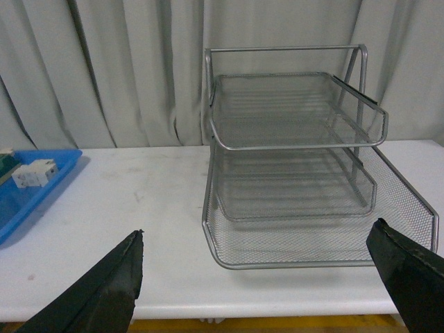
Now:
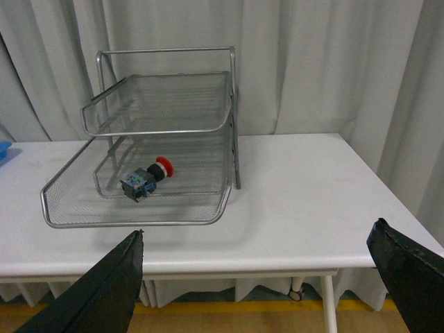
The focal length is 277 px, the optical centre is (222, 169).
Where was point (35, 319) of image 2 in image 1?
on the gripper
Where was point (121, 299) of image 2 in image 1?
on the gripper
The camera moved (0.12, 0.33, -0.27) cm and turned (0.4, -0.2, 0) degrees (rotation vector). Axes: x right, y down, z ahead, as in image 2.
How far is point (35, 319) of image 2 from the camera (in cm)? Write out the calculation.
Same point in image 1: it moves with the camera, so can't triangulate
Depth ≈ 6.2 cm
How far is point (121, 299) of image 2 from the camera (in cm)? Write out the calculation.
Same point in image 1: it moves with the camera, so can't triangulate
Depth ≈ 8.1 cm
